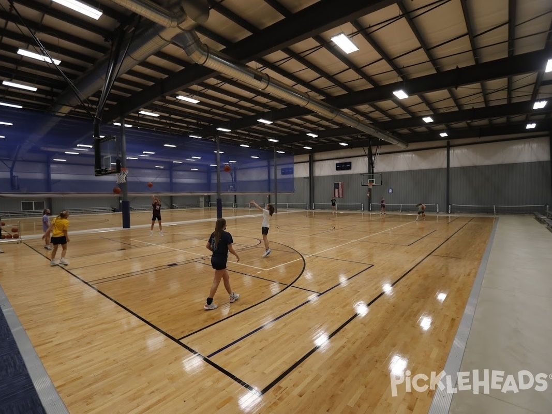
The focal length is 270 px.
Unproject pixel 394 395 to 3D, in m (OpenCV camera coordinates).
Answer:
(1.17, 1.86, 2.70)

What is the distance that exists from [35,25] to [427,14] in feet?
35.4

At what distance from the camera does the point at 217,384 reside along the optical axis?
2775 millimetres

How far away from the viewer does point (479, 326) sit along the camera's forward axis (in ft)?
13.3

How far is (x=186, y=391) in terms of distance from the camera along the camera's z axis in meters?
2.67

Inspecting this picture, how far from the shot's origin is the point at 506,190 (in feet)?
69.6

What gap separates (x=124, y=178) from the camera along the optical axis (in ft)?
48.6

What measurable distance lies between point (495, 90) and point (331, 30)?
10010mm

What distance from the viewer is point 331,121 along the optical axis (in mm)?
19298

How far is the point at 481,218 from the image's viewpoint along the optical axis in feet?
61.8

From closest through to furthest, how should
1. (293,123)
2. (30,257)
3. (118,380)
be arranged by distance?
(118,380), (30,257), (293,123)

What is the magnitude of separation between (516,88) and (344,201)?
16.9 meters

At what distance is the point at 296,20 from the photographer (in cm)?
709

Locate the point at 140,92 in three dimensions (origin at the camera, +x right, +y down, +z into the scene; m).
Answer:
(-6.42, -5.43, 12.41)

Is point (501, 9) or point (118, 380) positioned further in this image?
point (501, 9)

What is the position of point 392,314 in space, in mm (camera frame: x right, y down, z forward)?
(1905, 1760, 4483)

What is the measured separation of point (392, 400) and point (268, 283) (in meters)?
3.57

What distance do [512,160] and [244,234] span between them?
21.2m

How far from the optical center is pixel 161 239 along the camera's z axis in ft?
39.7

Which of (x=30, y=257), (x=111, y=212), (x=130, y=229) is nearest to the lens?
(x=30, y=257)

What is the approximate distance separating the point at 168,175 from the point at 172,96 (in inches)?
283

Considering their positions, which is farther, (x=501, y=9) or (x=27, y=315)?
(x=501, y=9)

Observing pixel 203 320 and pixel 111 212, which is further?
pixel 111 212
